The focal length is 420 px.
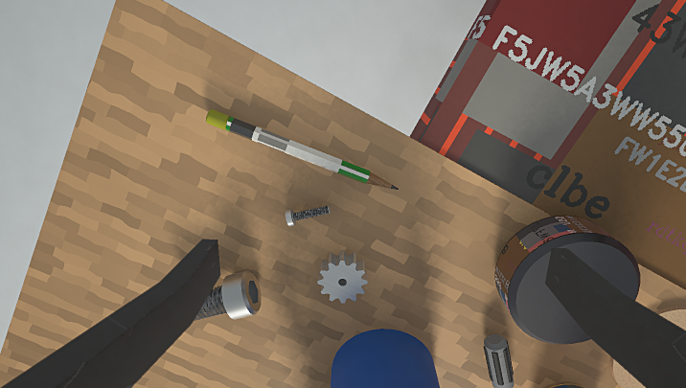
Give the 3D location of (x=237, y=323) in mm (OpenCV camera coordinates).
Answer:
(-81, 99, 326)

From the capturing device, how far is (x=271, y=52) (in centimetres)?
102.8

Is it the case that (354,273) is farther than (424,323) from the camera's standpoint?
No

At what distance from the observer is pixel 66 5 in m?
1.00

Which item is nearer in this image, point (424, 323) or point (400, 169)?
point (400, 169)

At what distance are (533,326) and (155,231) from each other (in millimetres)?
266

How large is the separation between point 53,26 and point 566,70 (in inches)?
46.41

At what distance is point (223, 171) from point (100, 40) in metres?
0.97

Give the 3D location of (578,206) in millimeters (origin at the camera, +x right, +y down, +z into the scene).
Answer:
(162, 9, 287)

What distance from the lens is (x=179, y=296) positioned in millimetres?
98

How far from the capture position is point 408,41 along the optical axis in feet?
3.31

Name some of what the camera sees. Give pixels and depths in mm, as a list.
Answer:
- gear (342, 277): 293 mm
- screwdriver (499, 365): 313 mm
- can (531, 267): 263 mm
- pencil (294, 148): 267 mm
- bolt (305, 215): 284 mm

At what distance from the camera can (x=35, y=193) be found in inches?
46.34

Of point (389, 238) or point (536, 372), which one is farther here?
point (536, 372)

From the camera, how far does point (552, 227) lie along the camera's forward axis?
271 mm

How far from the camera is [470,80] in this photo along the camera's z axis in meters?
0.26

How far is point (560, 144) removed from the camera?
27.2cm

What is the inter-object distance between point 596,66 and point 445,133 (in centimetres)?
9.8
